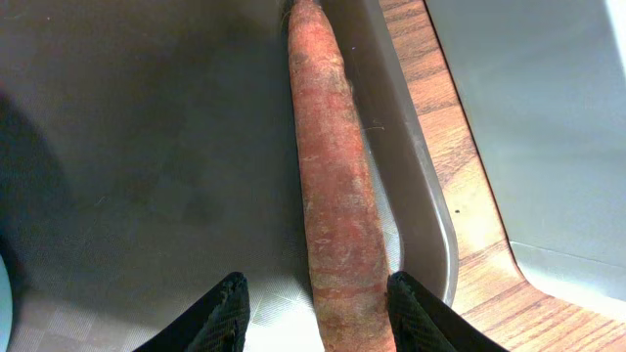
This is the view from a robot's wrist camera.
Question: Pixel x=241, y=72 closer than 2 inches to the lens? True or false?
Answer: False.

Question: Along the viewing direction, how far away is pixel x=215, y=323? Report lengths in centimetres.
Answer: 7.2

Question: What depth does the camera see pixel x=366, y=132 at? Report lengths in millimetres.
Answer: 118

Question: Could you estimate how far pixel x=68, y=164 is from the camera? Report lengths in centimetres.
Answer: 10.4

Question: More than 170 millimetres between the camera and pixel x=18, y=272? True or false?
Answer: False.

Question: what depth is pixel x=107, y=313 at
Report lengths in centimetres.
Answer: 10.8

